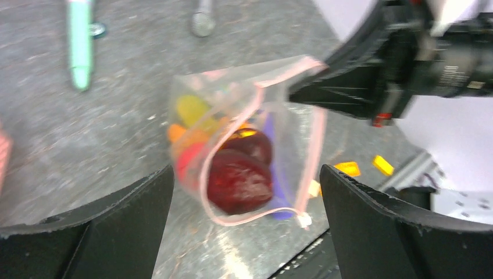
sideways move needed to align with the red fruit @ (240, 193)? Tell me briefly.
=> It comes to 0.3in to the left.
What's the approach distance from the fingertips to the red fruit @ (240, 193)? Tell me briefly.
=> Something like 1.5in.
